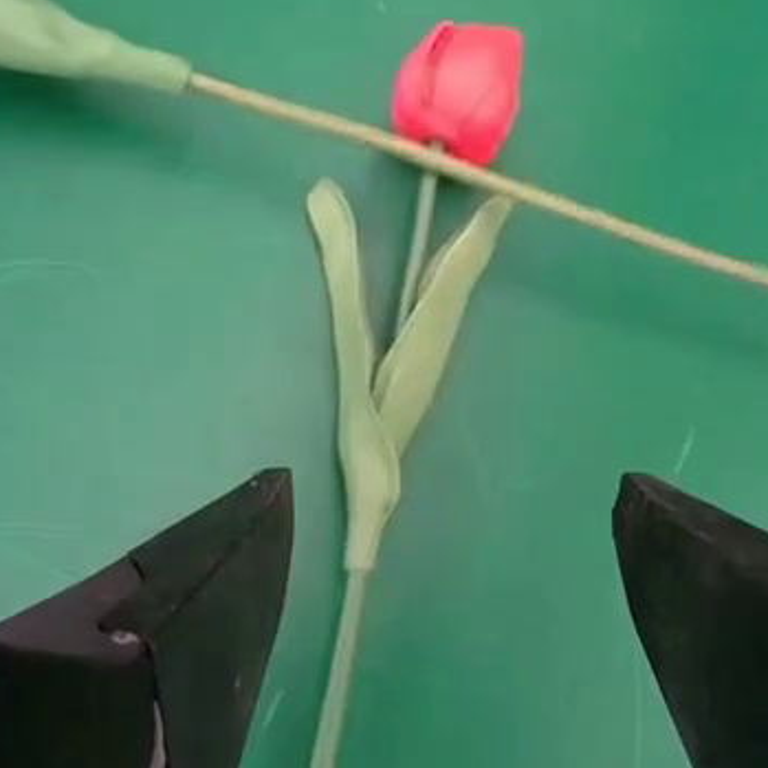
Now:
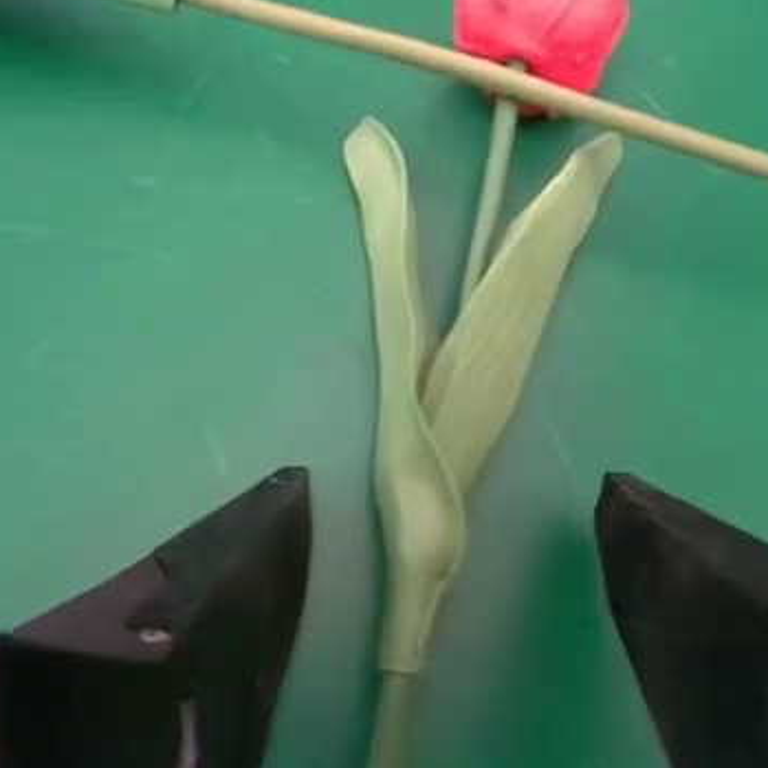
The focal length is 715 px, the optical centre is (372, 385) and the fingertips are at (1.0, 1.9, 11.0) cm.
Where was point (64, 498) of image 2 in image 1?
[125, 474]
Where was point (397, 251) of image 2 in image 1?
[351, 289]
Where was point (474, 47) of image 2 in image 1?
[406, 129]
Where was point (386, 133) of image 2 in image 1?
[339, 191]
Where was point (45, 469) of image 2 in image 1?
[108, 453]
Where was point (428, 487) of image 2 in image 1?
[374, 451]
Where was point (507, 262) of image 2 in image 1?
[430, 298]
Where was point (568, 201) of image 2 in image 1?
[474, 247]
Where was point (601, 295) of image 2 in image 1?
[496, 315]
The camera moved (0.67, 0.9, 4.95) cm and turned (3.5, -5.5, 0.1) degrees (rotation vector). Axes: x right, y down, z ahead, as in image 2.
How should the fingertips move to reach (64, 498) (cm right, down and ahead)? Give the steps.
In image 1: (125, 474)
Lens distortion: small
Corrected for the turn = (125, 474) rotated by (-3.5, 5.5, -0.1) degrees = (198, 516)
Disparity in x = 198 − 64 = 134 px
Pixels from centre = 198 − 372 = -174 px
Depth = (focal length × move right − pixels from centre × move ahead) / disparity = (715 × 0.67 − (-174) × 4.95) / 134 = (479.05 − (-861.3)) / 134 = 1340.35 / 134 = 10.0 cm
Right of the camera = (x − centre x) × depth / focal length = (64 − 372) × 10.0 / 715 = -4.3 cm
Down from the camera = (y − centre y) × depth / focal length = (498 − 385) × 10.0 / 715 = 1.6 cm
From the fingertips = (right, down, depth) − fingertips = (-4.3, 1.6, 10.0) − (1.0, 1.9, 11.0) = (-5.3, -0.3, -1.0) cm
Between the fingers? no
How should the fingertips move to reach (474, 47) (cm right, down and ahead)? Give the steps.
In image 1: (406, 129)
Lens distortion: small
Corrected for the turn = (406, 129) rotated by (-3.5, 5.5, -0.1) degrees = (474, 175)
Disparity in y = 175 − 47 = 128 px
Pixels from centre = 175 − 385 = -210 px
Depth = (focal length × move down − pixels from centre × move ahead) / disparity = (715 × 0.9 − (-210) × 4.95) / 128 = (643.5 − (-1039.5)) / 128 = 1683 / 128 = 13.1 cm
Right of the camera = (x − centre x) × depth / focal length = (474 − 372) × 13.1 / 715 = 1.9 cm
Down from the camera = (y − centre y) × depth / focal length = (47 − 385) × 13.1 / 715 = -6.2 cm
From the fingertips = (right, down, depth) − fingertips = (1.9, -6.2, 13.1) − (1.0, 1.9, 11.0) = (0.9, -8.1, 2.1) cm
Between the fingers? no
